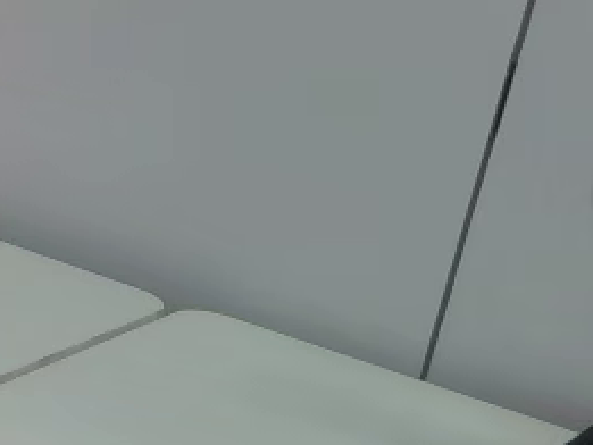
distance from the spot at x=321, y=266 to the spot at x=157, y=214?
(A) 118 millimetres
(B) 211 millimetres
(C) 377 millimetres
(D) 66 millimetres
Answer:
A
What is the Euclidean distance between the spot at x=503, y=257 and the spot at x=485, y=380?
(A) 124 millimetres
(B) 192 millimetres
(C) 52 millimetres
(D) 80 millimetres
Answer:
D
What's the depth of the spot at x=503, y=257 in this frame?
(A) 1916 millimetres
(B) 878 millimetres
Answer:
B
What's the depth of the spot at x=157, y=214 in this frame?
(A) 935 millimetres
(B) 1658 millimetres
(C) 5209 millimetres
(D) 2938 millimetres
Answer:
A
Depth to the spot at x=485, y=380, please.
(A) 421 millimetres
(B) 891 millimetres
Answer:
B
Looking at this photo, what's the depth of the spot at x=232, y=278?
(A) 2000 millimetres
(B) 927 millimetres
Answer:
B
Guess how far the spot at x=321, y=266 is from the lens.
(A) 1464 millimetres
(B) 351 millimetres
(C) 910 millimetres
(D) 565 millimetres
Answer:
C
